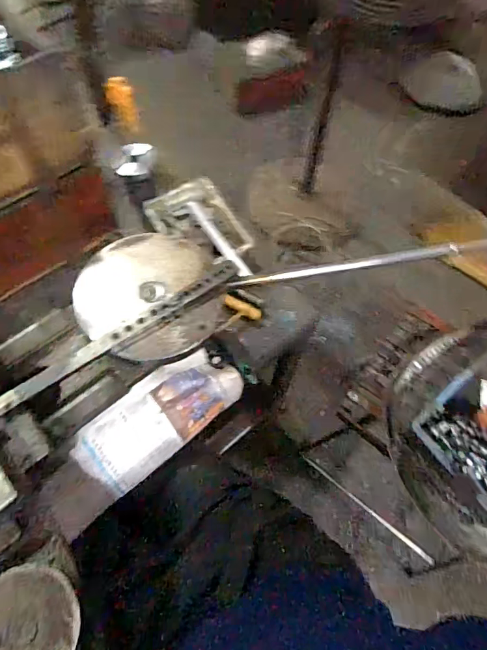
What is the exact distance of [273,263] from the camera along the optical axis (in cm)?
177.9

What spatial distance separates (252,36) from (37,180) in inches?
62.80

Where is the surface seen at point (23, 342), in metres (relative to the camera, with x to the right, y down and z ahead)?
(-0.283, 0.022, 0.569)

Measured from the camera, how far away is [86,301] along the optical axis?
1.857 ft

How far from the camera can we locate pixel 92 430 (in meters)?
0.607

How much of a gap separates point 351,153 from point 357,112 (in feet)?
0.462

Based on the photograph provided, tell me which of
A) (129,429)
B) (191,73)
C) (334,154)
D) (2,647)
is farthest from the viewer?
(191,73)

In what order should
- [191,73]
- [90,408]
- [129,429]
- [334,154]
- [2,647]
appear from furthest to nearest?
[191,73], [334,154], [129,429], [90,408], [2,647]

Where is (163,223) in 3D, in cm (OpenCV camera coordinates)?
(-13.9, -17.5, 76.8)

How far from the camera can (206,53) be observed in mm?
1925

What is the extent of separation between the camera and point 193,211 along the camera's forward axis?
799mm

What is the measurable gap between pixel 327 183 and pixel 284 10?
699 millimetres

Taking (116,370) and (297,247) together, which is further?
(297,247)

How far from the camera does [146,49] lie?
6.287ft

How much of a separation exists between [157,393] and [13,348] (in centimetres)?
19.6

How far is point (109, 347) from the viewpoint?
0.540 metres

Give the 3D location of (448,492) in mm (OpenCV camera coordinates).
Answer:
(323, 264, 697)

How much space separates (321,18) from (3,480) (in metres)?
1.881

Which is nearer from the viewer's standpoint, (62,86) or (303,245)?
(62,86)

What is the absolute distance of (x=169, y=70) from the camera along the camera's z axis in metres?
1.970

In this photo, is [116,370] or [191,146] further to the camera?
[191,146]

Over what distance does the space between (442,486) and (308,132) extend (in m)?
1.433

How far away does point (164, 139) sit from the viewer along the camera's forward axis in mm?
2178
